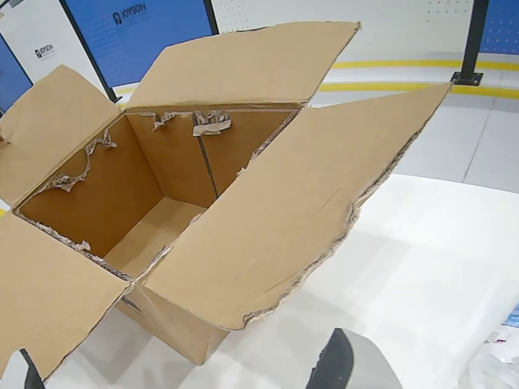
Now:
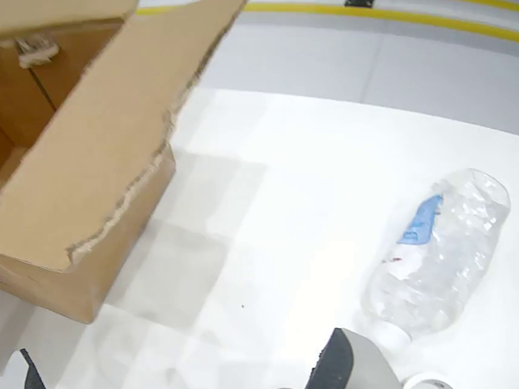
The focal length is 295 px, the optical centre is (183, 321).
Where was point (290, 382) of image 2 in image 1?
out of view
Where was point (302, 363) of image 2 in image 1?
out of view
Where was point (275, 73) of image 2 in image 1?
hidden
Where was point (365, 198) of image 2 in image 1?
[467, 275]
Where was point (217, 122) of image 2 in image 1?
hidden
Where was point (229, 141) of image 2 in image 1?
hidden
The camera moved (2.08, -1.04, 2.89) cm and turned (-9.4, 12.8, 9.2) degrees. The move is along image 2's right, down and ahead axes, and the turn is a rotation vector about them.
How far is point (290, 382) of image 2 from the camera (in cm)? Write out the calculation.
Match in image 1: out of view, so can't triangulate
Estimated depth ≈ 26.6 cm
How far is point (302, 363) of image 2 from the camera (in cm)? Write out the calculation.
Match in image 1: out of view, so can't triangulate
Estimated depth ≈ 26.7 cm
